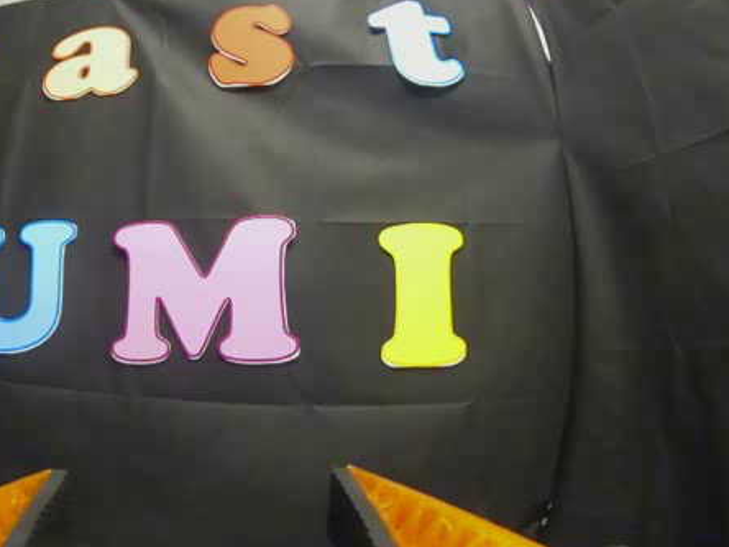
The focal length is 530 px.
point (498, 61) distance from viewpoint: 116 cm.
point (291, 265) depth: 102 cm.
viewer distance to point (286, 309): 100 cm.
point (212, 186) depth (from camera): 103 cm.
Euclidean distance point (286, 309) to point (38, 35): 102 cm.
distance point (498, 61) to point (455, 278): 61 cm.
